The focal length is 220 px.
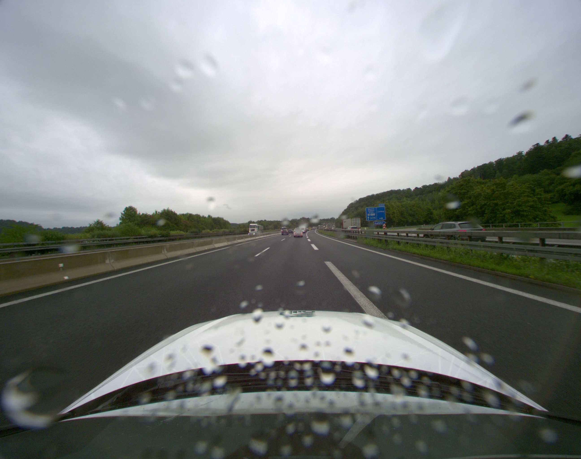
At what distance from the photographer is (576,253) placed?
5455 millimetres

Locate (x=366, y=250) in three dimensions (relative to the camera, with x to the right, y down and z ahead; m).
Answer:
(4.84, 1.50, 14.67)

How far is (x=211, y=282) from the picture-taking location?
641 centimetres

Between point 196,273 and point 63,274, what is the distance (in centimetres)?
390

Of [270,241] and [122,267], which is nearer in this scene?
[122,267]

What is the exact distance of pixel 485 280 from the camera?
615cm

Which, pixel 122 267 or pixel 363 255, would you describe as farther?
pixel 363 255

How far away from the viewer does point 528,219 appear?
26878mm

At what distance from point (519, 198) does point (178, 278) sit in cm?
3975

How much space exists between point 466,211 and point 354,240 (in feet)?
76.4

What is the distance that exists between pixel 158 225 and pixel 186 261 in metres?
74.6

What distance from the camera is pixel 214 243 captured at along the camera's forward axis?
1932 cm

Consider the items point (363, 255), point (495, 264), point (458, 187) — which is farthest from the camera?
point (458, 187)

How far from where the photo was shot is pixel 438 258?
9.84 metres

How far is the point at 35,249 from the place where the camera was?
18961mm

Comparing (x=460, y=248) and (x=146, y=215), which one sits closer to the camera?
(x=460, y=248)

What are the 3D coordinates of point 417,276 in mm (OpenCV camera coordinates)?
(3861, 1491, 6846)

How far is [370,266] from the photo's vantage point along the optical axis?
848 cm

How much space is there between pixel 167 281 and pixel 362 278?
5.90 m

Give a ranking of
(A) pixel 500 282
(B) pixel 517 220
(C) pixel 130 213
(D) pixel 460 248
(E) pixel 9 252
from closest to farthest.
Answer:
1. (A) pixel 500 282
2. (D) pixel 460 248
3. (E) pixel 9 252
4. (B) pixel 517 220
5. (C) pixel 130 213

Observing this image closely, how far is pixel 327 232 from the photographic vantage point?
54493 millimetres

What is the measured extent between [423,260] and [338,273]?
192 inches

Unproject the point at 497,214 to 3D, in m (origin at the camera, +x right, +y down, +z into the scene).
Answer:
(28.28, -1.87, 30.23)
